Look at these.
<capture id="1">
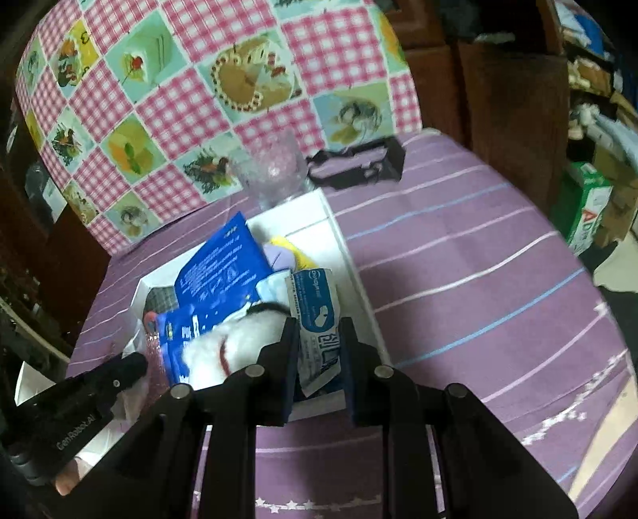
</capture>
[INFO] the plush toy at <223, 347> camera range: 0.13m
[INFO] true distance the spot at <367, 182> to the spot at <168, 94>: 0.32m
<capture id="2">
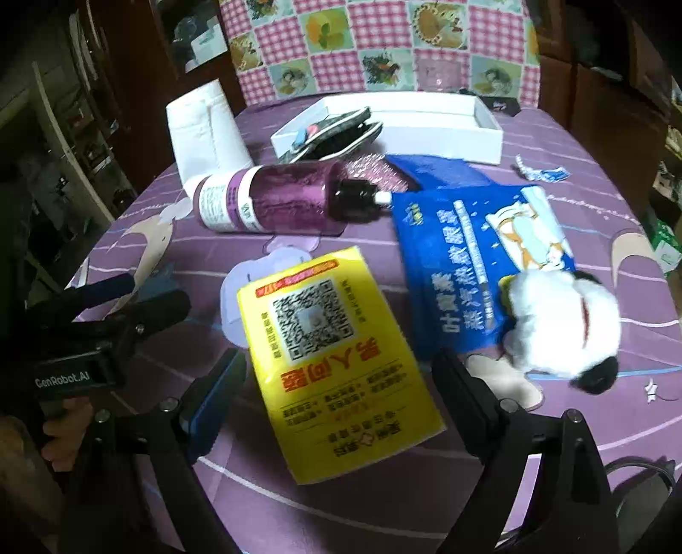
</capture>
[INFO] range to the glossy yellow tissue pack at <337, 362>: 0.11m
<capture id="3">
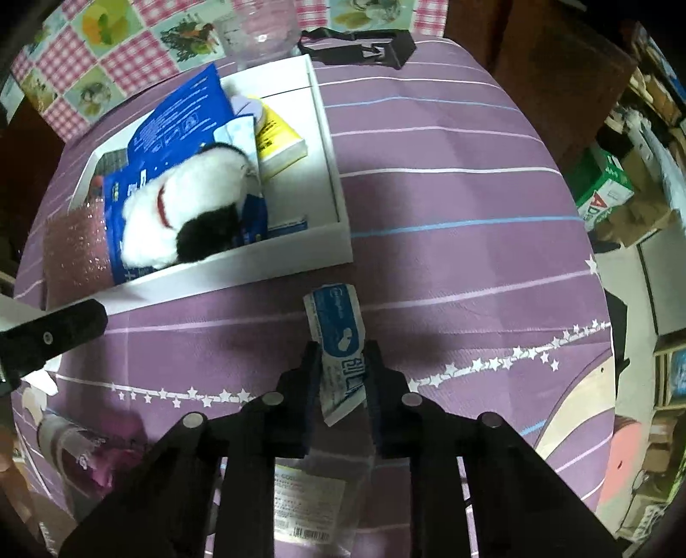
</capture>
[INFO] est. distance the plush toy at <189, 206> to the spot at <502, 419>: 0.15m
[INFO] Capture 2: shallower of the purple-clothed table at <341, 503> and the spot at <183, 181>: The purple-clothed table at <341, 503>
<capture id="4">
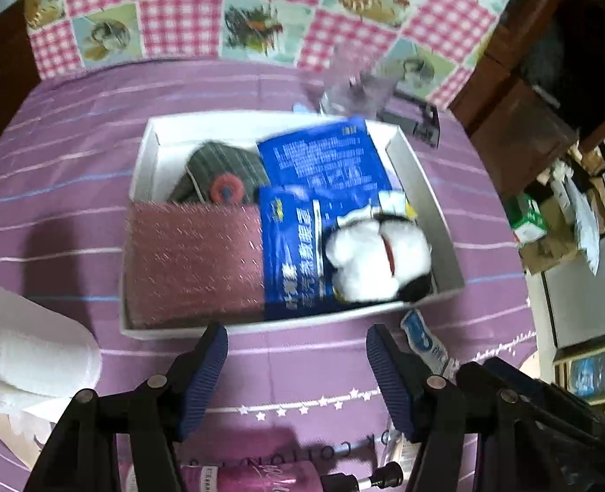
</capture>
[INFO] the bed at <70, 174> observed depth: 0.21m
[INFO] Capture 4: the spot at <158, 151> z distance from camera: 0.24m
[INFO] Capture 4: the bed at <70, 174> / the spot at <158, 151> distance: 0.12m
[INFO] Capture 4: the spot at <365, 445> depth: 0.17m
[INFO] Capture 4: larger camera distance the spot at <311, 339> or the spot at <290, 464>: The spot at <311, 339>
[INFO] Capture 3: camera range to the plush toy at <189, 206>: 0.10m
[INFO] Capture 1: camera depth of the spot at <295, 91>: 0.29m
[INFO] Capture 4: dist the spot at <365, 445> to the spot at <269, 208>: 0.20m
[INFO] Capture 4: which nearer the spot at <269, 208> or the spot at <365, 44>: The spot at <269, 208>
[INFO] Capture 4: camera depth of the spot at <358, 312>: 0.17m
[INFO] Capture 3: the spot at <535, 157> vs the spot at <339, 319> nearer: The spot at <339, 319>
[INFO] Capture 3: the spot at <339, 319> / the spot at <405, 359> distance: 0.04m
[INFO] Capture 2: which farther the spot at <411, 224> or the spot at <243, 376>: The spot at <411, 224>
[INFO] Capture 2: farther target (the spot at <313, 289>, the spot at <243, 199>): The spot at <243, 199>
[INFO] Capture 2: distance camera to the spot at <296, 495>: 0.09m
